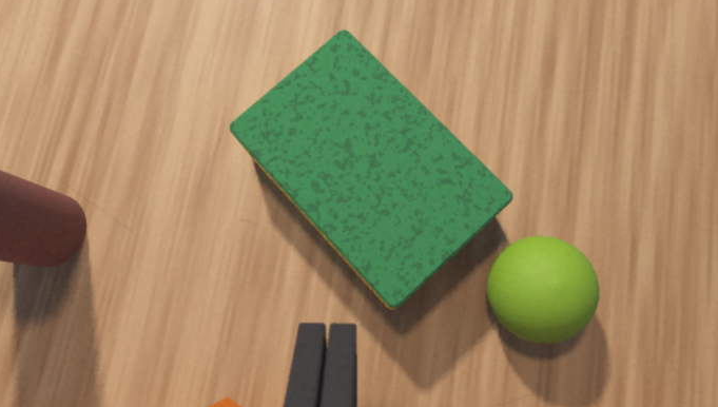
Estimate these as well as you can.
<question>As seen in the photo, which lies farther from the camera: the ball located at (543, 289) or the spot at (143, 57)?</question>
<answer>the spot at (143, 57)</answer>
<question>In this picture, how far from the camera is the sponge located at (370, 168)?</question>
<answer>7.7 inches</answer>
<question>Could you estimate how far the spot at (248, 392) is from the camera?</question>
<answer>8.5 inches</answer>
